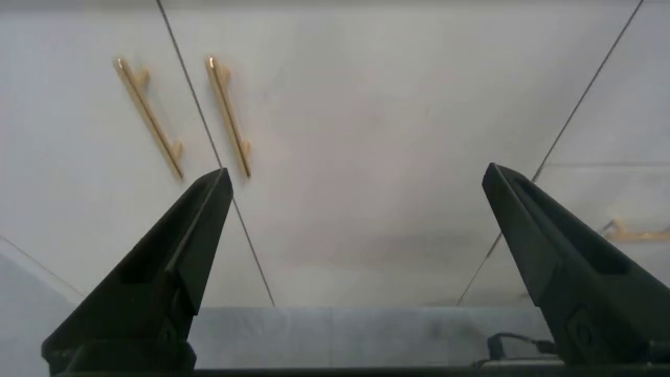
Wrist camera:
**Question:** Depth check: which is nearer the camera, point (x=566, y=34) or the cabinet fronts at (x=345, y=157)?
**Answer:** point (x=566, y=34)

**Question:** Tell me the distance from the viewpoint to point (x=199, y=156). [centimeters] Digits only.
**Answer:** 40.4

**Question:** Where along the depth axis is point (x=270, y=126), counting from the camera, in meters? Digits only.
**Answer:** 0.370

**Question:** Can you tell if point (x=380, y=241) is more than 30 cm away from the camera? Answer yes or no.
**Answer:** yes

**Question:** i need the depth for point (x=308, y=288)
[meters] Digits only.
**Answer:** 0.703

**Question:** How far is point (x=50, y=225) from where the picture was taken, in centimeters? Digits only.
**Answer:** 51.8

